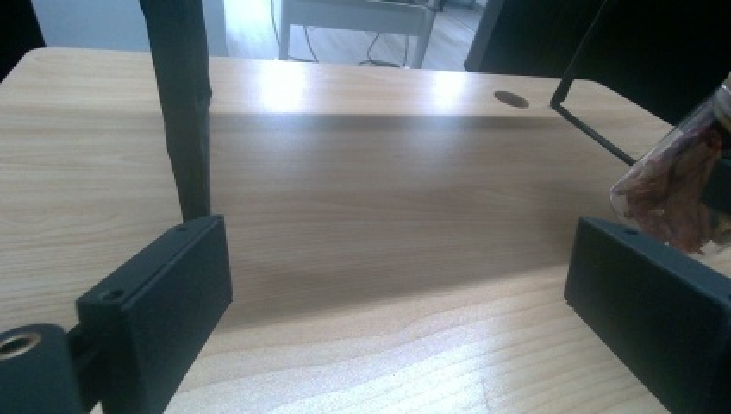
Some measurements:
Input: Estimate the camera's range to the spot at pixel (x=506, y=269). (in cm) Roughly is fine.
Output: about 26 centimetres
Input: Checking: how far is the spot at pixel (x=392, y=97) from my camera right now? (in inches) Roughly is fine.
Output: about 18 inches
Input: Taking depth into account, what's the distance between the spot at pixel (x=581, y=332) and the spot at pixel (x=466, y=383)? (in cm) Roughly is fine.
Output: about 9 centimetres
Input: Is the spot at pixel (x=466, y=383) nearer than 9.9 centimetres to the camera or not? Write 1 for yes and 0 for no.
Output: 0
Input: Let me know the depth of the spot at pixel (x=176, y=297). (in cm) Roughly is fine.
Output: about 7 centimetres
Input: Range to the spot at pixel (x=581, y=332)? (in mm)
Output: about 232 millimetres
